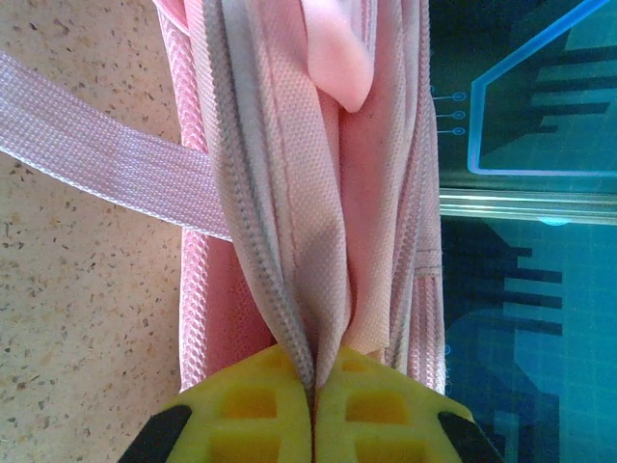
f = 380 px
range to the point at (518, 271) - 65 centimetres
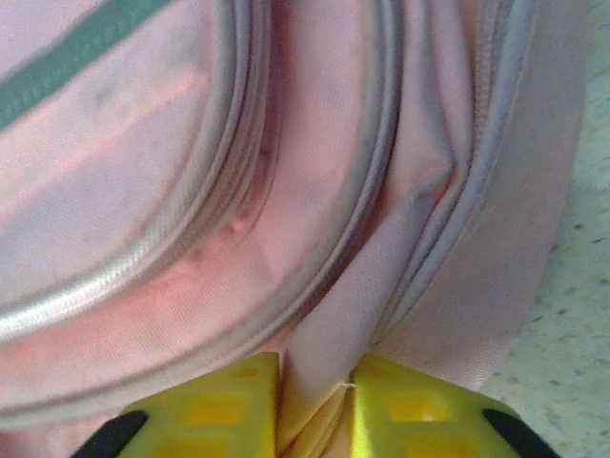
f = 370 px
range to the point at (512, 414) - 6 centimetres
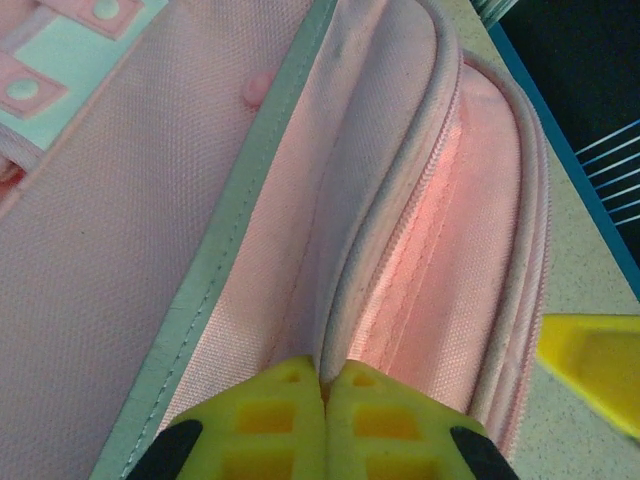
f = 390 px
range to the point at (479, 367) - 10 centimetres
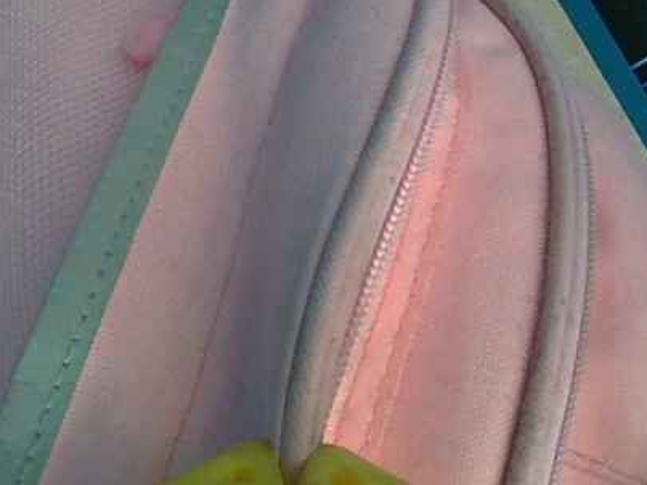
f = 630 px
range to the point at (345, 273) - 10 centimetres
